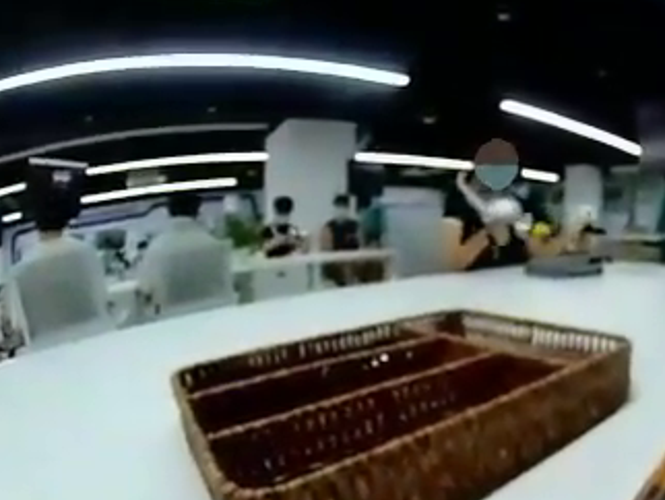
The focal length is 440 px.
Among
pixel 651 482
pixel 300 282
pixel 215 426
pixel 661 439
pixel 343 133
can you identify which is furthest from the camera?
pixel 343 133

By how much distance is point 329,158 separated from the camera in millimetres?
3960

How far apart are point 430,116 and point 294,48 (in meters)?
1.629

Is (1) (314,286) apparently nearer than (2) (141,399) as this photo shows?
No

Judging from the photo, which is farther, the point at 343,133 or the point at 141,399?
the point at 343,133

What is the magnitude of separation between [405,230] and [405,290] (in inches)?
36.24

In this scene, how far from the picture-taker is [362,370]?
368 mm

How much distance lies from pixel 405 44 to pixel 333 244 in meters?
1.607

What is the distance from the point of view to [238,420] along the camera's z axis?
0.317 meters

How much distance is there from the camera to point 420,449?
0.193 meters

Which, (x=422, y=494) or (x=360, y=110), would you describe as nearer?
(x=422, y=494)

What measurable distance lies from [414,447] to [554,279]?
1.033 metres

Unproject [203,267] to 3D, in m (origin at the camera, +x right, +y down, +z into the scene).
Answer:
(-0.609, 0.054, 1.988)

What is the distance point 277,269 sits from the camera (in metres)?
2.486

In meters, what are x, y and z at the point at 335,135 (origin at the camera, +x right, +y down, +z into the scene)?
(-0.027, -1.045, 3.985)

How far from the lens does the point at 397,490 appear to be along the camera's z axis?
185 mm

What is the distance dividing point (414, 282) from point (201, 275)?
1.163 m

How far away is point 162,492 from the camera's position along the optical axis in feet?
0.830

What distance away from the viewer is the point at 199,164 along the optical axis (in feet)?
13.586

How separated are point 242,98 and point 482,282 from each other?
11.056ft

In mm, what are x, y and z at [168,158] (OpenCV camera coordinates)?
(-1665, -929, 4046)

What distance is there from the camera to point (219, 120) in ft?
12.549

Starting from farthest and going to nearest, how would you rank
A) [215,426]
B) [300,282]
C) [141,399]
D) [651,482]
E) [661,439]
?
[300,282]
[141,399]
[215,426]
[661,439]
[651,482]
